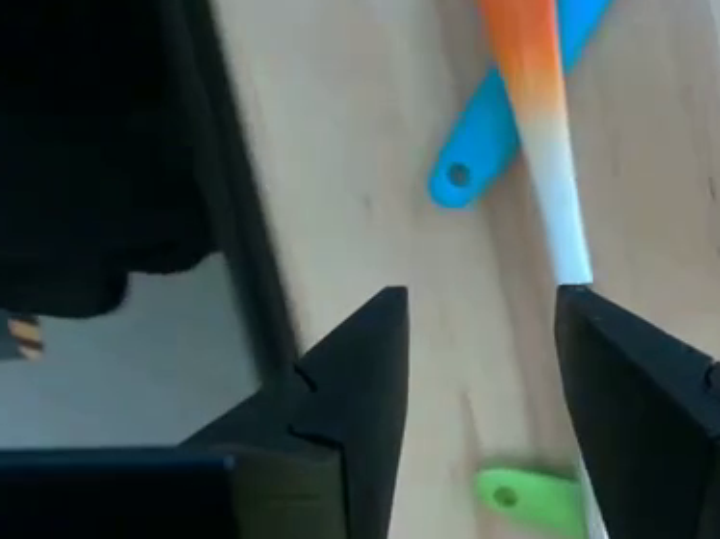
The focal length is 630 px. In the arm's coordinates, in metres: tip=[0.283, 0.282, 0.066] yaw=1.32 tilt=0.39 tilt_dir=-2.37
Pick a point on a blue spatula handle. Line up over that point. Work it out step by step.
Blue spatula handle: at (565, 33)
Going straight down, the gripper lands at: (551, 245)
Error right in the picture ≈ 0.000 m
Error up in the picture ≈ 0.055 m
Picture right, in the arm's axes = (cos(yaw), sin(yaw)) = (cos(1.32), sin(1.32)) = (0.248, 0.969)
Picture up, in the arm's axes = (-sin(yaw), cos(yaw)) = (-0.969, 0.248)
Move = error right · picture right + error up · picture up = 0.000 · (0.248, 0.969) + 0.055 · (-0.969, 0.248) = (-0.053, 0.014) m
Goal = tip + move = (0.283, 0.282) + (-0.053, 0.014) = (0.230, 0.296) m
Length of the move = √((-0.053)² + 0.014²) = 0.055 m
Lined up before the move (within 0.02 m)? 0.055 ≥ 0.02, so no
